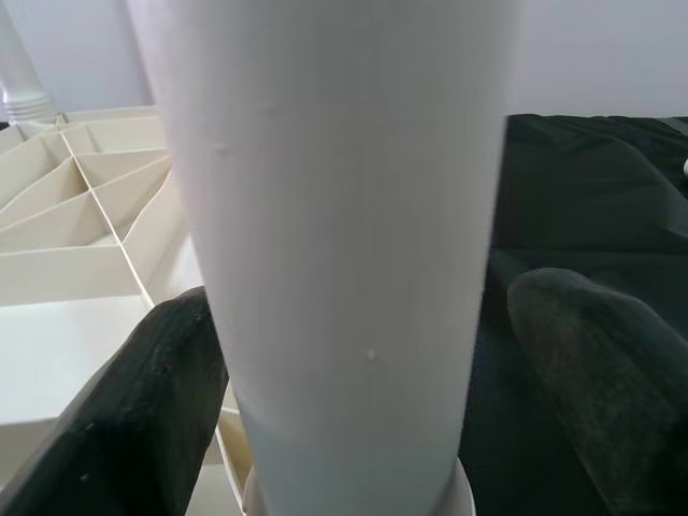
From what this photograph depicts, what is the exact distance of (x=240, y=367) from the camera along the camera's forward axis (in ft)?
0.215

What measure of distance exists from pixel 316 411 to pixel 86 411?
3.1 cm

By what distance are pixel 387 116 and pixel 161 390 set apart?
48 millimetres

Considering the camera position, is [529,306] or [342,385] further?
[529,306]

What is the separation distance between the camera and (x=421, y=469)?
0.073 meters

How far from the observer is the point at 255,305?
0.058 meters

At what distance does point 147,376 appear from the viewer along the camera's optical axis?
62 millimetres

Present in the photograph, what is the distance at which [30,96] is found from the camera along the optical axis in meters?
0.368

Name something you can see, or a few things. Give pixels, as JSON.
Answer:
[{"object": "leg", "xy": [345, 214]}]

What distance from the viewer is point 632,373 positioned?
0.205 feet

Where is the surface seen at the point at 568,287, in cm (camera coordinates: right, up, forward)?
(4.2, -0.6, 8.2)

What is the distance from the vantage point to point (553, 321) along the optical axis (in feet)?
0.261

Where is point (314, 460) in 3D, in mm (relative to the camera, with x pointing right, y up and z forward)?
(-5, -32, 68)

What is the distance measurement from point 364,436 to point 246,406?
2.0cm

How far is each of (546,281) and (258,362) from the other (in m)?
0.060

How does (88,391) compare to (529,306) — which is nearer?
(88,391)

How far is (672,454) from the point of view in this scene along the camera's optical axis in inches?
2.24
